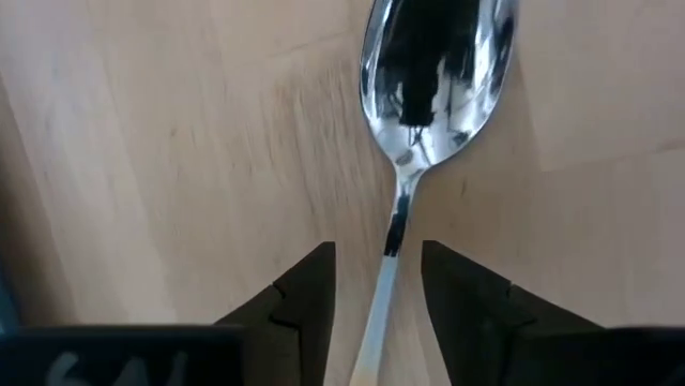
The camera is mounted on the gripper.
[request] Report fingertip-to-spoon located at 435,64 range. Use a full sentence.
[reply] Right now, the spoon located at 435,64 is 5.8 centimetres from the gripper tips.
